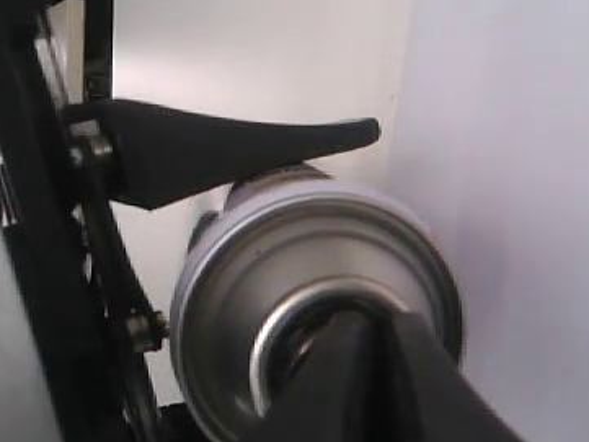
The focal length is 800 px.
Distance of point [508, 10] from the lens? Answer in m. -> Estimated at 0.234 m.
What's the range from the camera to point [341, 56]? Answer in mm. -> That's 330 mm.
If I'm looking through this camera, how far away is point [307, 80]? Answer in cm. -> About 36.2 cm from the camera.
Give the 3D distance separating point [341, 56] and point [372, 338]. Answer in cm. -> My estimate is 23.9 cm.
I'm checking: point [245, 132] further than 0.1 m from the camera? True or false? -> True.
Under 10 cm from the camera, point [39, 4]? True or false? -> False.
